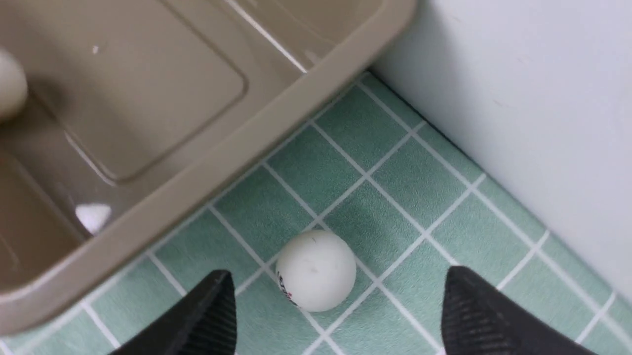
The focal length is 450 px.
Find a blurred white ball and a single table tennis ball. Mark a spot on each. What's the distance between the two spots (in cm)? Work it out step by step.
Blurred white ball: pixel (9, 83), depth ≈ 24.4 cm
Single table tennis ball: pixel (316, 269), depth ≈ 20.7 cm
Offset across the image ≈ 19.2 cm
Depth offset = 24.4 − 20.7 = 3.7 cm
Distance = √(offset across the image² + depth offset²) = √(19.2² + 3.7²) = 19.6 cm
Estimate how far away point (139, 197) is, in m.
0.248
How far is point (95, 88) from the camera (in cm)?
27.0
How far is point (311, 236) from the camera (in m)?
0.218
